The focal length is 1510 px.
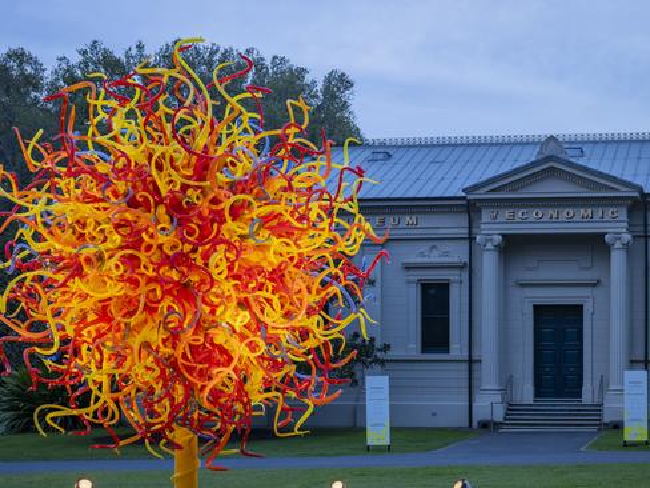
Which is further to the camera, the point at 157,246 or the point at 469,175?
the point at 469,175

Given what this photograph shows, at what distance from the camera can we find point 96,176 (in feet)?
27.4

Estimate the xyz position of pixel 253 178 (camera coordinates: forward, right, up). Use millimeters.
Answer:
(8485, -400, 370)

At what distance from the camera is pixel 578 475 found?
2654cm

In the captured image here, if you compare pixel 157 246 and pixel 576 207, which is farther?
pixel 576 207

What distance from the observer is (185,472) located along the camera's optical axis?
8.38 metres

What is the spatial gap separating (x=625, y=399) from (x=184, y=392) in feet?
87.5

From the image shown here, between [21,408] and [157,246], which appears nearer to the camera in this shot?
[157,246]

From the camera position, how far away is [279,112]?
72.4 metres

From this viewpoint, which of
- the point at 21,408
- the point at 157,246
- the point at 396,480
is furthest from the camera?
the point at 21,408

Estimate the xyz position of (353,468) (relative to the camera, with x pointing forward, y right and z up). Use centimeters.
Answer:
(2920, 55, -434)

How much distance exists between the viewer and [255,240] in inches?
325

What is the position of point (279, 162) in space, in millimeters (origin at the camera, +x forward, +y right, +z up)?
(8797, -268, 477)

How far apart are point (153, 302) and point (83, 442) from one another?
1235 inches

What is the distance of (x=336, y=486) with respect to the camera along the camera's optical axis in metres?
8.43

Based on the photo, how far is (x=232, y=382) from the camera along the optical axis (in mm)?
8602

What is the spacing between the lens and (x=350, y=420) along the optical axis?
145 feet

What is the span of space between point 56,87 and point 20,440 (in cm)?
4178

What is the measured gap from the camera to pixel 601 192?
41306mm

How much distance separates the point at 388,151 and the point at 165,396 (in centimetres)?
4209

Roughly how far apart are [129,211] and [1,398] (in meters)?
37.3

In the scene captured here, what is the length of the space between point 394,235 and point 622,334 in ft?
23.8

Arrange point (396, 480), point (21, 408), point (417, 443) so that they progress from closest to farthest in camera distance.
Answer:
point (396, 480), point (417, 443), point (21, 408)
